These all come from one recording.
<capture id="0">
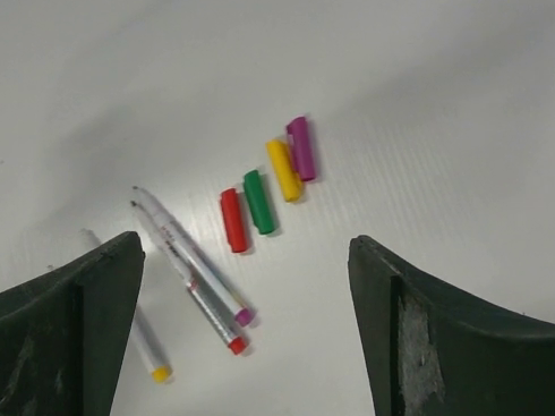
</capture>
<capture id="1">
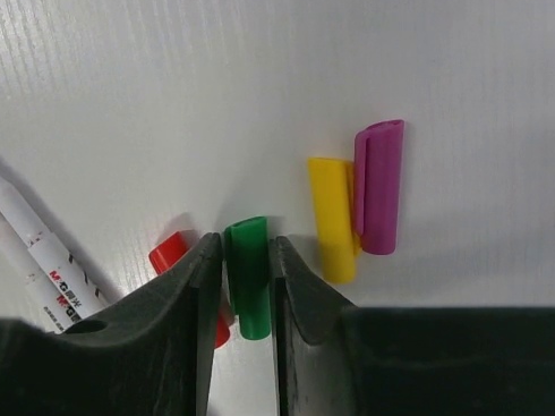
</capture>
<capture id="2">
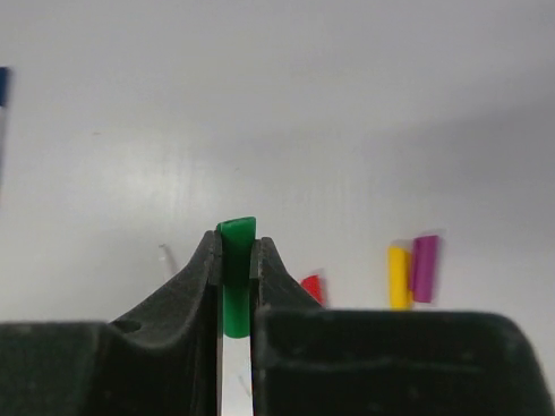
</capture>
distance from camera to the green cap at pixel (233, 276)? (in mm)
roughly 134 millimetres
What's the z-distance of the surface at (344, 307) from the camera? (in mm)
roughly 288 millimetres
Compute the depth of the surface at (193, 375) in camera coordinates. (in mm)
roughly 70 millimetres
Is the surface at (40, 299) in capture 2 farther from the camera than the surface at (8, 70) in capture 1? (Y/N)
Y
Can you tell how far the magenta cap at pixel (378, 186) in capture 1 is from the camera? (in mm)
roughly 137 millimetres
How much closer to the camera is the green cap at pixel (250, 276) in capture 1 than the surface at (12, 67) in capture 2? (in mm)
264 millimetres
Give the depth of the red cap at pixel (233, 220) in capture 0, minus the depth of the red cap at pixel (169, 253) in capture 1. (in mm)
147 millimetres
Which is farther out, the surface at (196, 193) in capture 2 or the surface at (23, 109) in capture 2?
the surface at (23, 109) in capture 2
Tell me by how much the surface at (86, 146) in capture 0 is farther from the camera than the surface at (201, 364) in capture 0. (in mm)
roughly 63 millimetres
